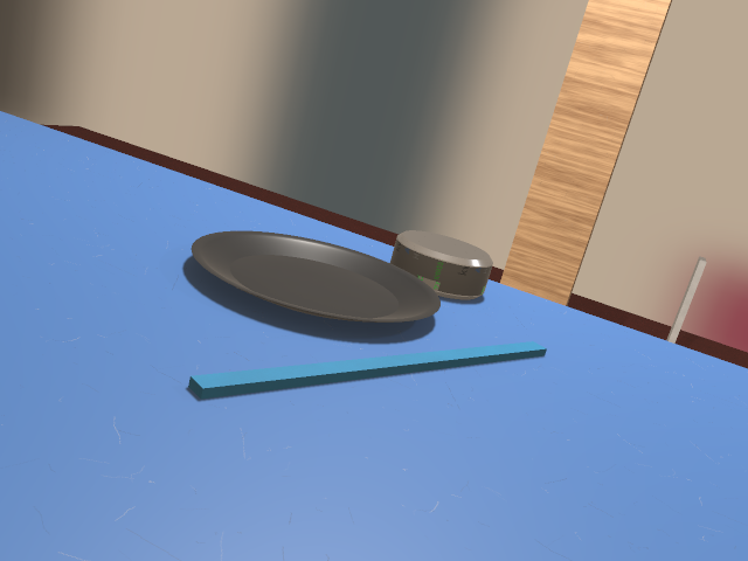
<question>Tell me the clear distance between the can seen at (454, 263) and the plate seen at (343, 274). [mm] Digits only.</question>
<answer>6</answer>
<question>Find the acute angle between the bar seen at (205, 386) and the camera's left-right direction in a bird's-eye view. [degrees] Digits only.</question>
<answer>41</answer>
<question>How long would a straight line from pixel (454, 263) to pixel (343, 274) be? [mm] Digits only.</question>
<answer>90</answer>
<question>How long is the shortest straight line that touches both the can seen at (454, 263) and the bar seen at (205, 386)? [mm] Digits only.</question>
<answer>89</answer>
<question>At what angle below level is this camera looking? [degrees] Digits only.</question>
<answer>16</answer>
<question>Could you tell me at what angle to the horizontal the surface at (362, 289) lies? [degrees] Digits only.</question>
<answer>0</answer>
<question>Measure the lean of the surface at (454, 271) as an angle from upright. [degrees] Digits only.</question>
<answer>0</answer>
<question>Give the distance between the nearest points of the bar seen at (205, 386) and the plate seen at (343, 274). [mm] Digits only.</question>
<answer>29</answer>
